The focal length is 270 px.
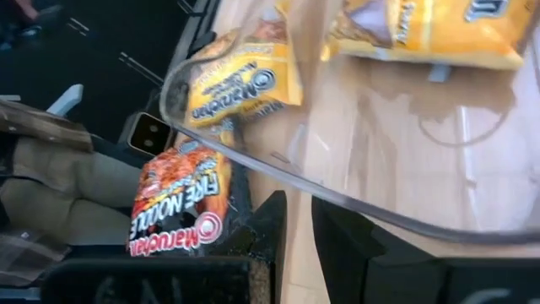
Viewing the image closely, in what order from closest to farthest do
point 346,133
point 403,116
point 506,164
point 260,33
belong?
point 506,164 < point 403,116 < point 346,133 < point 260,33

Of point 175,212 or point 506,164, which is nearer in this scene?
point 506,164

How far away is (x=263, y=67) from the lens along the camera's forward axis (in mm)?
237

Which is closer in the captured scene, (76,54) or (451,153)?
(451,153)

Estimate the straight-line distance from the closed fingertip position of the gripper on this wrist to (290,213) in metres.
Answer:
0.091

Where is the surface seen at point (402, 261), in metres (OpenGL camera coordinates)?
(0.025, -0.021, -0.053)

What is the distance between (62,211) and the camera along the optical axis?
0.607 metres

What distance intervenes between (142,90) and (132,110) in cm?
18.3

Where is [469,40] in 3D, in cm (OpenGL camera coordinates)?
(9.8, 5.6, -13.4)

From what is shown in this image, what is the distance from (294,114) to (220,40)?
13.2cm

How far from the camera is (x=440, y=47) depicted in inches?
5.64

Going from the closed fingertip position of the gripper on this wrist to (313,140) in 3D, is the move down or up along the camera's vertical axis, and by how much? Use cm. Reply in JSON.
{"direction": "up", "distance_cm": 2.8}

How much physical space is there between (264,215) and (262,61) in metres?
0.189

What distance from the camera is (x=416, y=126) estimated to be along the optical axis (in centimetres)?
16.8

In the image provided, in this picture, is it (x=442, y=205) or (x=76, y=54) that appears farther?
(x=76, y=54)

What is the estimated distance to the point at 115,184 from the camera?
709mm

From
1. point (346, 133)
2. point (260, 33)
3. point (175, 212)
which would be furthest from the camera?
point (260, 33)

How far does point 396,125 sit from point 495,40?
0.065m

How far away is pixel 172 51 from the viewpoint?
2372 millimetres

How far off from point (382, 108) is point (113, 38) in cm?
235.0

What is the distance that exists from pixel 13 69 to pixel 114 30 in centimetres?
69.1

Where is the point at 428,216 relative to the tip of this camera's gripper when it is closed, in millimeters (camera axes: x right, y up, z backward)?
(73, -15, -37)

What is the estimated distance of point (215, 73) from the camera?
273 millimetres

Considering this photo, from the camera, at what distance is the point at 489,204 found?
5.22 inches

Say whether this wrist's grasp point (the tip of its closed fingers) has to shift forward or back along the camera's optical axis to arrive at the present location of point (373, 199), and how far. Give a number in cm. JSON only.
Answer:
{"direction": "forward", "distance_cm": 5.7}

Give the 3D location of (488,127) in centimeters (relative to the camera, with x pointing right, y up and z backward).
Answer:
(11.7, 1.4, -14.6)

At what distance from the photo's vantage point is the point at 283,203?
0.091 metres
